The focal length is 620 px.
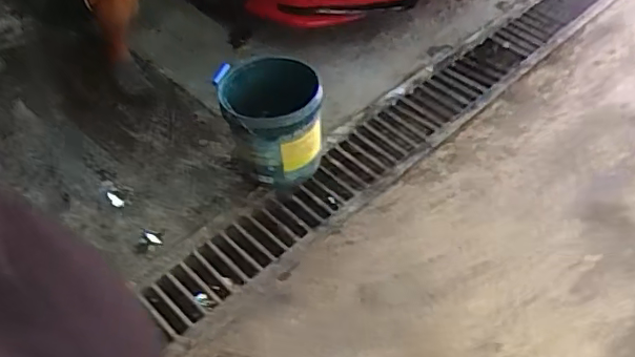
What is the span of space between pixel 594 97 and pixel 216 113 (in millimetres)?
1305

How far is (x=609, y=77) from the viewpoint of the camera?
221.3cm

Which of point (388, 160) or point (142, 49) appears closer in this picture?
point (388, 160)

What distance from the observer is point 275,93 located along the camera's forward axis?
6.041 ft

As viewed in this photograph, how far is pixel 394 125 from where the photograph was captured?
6.929 feet

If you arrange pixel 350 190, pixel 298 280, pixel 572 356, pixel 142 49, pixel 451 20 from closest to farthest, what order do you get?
1. pixel 572 356
2. pixel 298 280
3. pixel 350 190
4. pixel 142 49
5. pixel 451 20

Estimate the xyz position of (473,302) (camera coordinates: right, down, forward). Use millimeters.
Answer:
(417, 333, 1646)

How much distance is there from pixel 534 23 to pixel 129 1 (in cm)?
155.6

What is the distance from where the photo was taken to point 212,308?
1733mm

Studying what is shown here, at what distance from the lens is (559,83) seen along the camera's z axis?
2.197 m

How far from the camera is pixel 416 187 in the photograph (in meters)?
1.931

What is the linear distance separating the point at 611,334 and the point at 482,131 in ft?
2.526

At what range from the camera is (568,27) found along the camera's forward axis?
7.906 feet

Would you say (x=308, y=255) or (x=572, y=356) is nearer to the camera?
(x=572, y=356)

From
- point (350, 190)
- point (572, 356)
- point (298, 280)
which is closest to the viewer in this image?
point (572, 356)

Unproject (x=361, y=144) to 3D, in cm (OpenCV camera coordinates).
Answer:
(14.5, -11.4, 205.3)

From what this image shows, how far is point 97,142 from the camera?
2.140 meters

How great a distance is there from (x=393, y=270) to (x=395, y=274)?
0.044ft

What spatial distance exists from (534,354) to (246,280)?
795 mm

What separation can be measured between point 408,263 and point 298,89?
1.969 ft

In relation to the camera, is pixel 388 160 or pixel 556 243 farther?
pixel 388 160

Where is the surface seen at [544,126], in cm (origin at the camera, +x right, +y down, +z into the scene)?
(75.8, -17.4, 206.4)

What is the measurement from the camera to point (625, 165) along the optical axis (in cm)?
193.4
